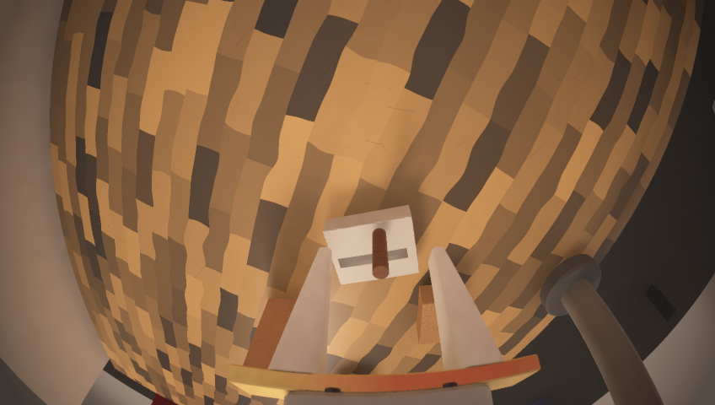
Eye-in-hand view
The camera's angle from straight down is 26 deg.
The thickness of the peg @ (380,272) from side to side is 0.012 meters.
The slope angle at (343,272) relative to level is 1 deg.
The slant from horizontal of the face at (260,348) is 90 deg.
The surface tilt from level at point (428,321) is 0 deg.
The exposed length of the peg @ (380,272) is 0.052 meters.
